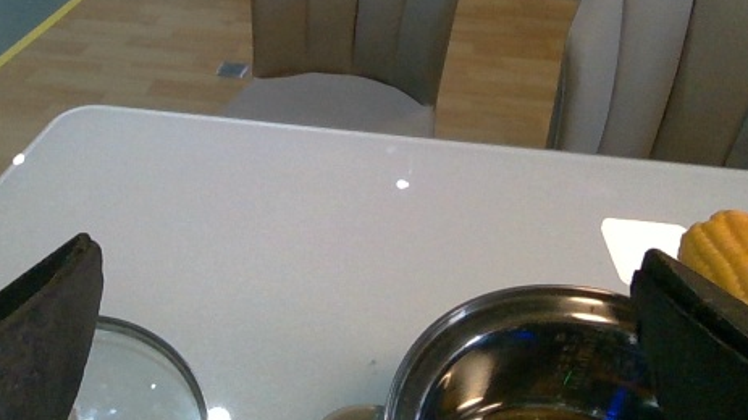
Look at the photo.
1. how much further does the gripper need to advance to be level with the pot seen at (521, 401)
~6.8 in.
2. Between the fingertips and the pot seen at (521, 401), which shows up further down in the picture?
The pot seen at (521, 401).
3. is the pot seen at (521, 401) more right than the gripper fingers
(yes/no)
Yes.
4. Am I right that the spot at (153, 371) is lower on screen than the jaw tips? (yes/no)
Yes.
